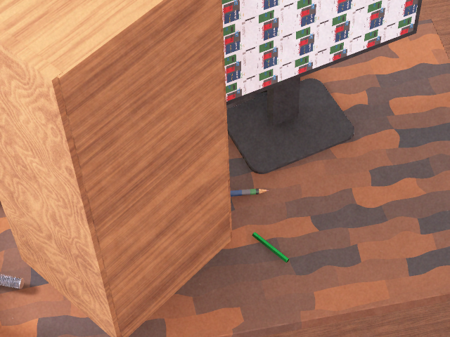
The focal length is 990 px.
From the viewpoint of this photo, the monitor at (290, 53) is 1.73 metres away.
By my estimate, the surface at (55, 278) is 1.65 metres from the camera.
The surface at (240, 67) sits 1.69 metres from the camera.
The Euclidean distance from the monitor at (290, 53) to the surface at (199, 243) measures 0.37 metres.
The difference in camera distance, the surface at (365, 65) minus the surface at (337, 300), is 0.32 metres.
